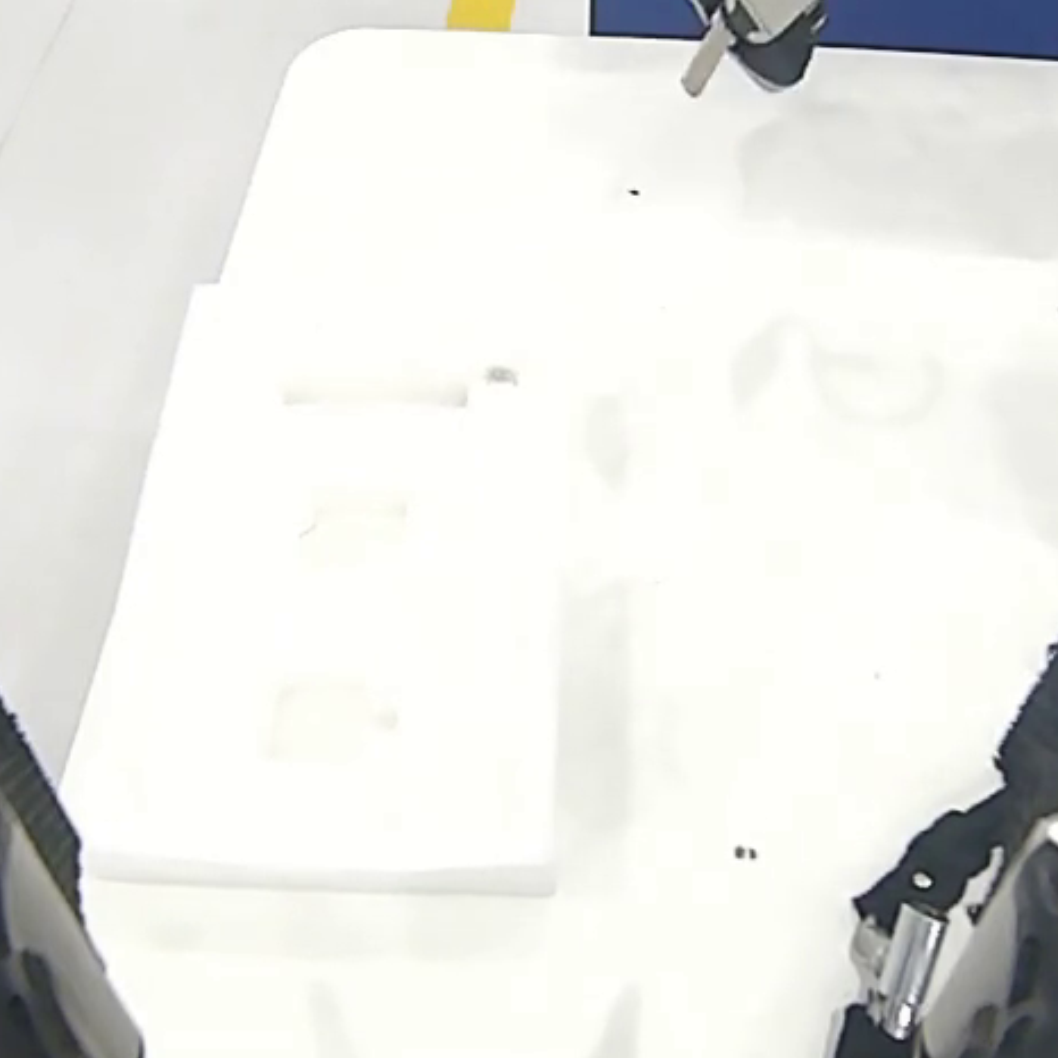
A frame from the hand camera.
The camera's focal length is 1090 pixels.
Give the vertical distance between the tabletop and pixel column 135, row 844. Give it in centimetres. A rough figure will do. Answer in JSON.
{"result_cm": 4}
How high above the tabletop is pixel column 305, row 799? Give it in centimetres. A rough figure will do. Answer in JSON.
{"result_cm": 3}
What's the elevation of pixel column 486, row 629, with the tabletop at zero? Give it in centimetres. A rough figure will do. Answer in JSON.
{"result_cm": 3}
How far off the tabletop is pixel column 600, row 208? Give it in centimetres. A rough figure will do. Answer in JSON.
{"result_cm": 0}
